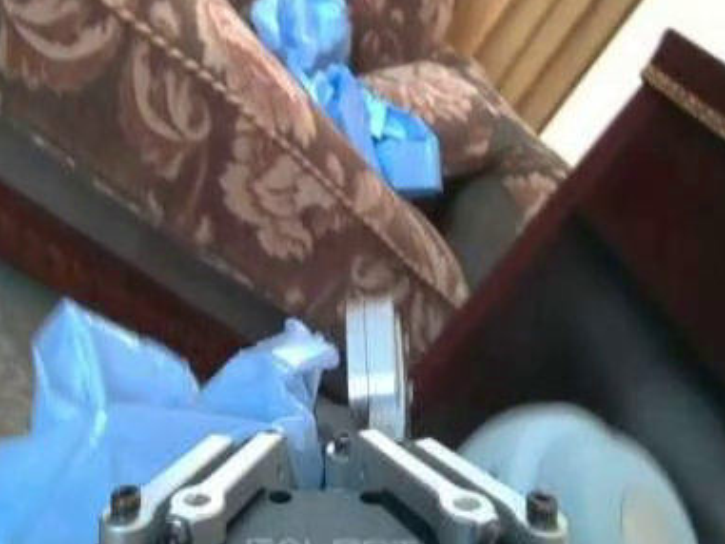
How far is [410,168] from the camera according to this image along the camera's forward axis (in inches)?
48.95

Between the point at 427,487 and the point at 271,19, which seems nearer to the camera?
the point at 427,487

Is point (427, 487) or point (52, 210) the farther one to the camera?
point (52, 210)

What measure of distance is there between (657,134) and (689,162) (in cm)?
4.2

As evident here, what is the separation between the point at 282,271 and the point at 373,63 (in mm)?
799

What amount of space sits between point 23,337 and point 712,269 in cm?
88.2

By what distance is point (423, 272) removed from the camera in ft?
3.737

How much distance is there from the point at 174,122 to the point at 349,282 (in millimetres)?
371

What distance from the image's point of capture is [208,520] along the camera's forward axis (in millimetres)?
128

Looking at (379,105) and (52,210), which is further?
(379,105)

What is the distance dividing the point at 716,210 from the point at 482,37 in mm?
2661

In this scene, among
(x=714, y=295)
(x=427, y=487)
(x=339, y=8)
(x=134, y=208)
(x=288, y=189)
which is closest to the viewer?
(x=427, y=487)

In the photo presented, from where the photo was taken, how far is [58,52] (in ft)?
2.229

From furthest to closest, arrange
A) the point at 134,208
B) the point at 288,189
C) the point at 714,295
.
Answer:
the point at 288,189
the point at 134,208
the point at 714,295

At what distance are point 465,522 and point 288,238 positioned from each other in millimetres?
821

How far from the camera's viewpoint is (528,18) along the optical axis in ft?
10.466

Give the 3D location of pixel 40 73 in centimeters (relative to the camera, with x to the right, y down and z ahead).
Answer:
(-37.9, -17.5, 67.8)

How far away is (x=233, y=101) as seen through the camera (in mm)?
826

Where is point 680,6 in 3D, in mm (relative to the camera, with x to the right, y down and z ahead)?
(1393, -889, 2885)

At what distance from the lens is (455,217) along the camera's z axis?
1422 mm

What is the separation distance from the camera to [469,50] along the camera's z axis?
313.5 cm

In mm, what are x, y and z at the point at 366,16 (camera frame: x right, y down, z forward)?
(7, -494, 1575)

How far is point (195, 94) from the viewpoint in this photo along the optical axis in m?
0.785
